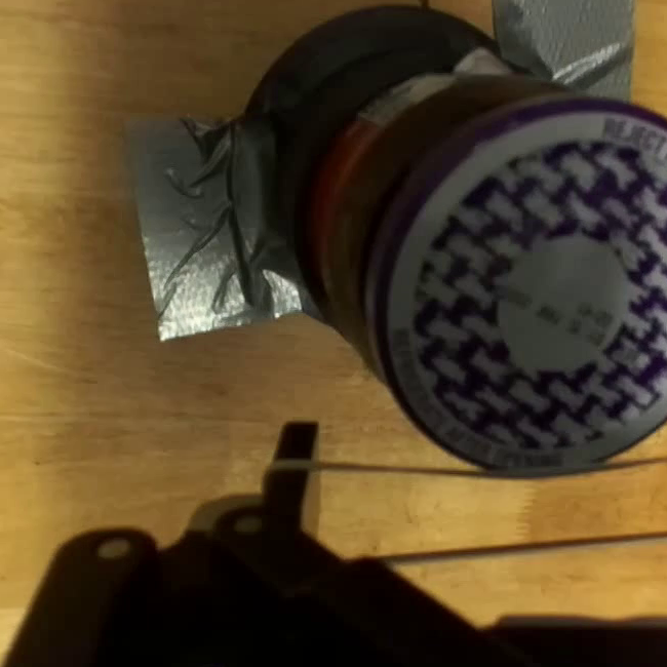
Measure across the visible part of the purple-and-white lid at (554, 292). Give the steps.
Physical size ≈ 6.3 cm
Edge pixels: (554, 97), (554, 467)
Size in pixels = 467 − 97 = 370 px
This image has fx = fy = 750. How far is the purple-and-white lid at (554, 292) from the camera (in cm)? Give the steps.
Distance = focal length × physical size ÷ size in pixels = 750 × 6.3 ÷ 370 = 12.8 cm
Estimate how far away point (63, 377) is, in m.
0.26
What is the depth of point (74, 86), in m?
0.23
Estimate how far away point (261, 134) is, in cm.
23.7
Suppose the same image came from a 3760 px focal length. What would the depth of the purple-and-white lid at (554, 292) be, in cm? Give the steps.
Distance = focal length × physical size ÷ size in pixels = 3760 × 6.3 ÷ 370 = 64.0 cm
